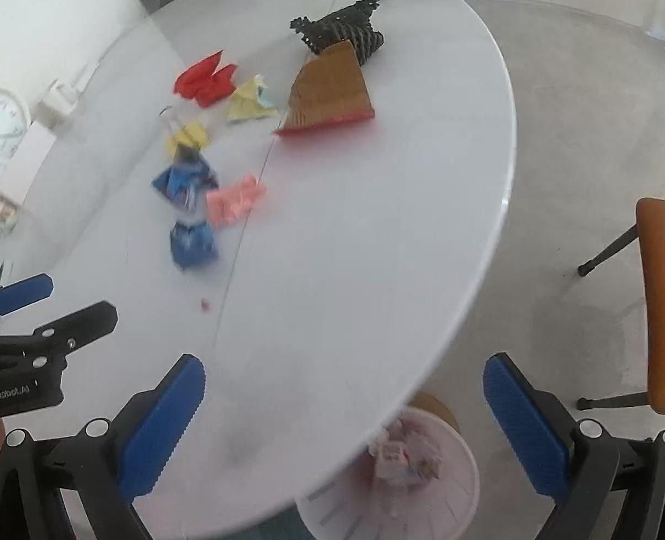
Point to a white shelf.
This photo doesn't show any white shelf.

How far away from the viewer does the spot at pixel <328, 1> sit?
43.3 centimeters

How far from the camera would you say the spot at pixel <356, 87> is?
29.7 centimeters

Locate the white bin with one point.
<394, 504>

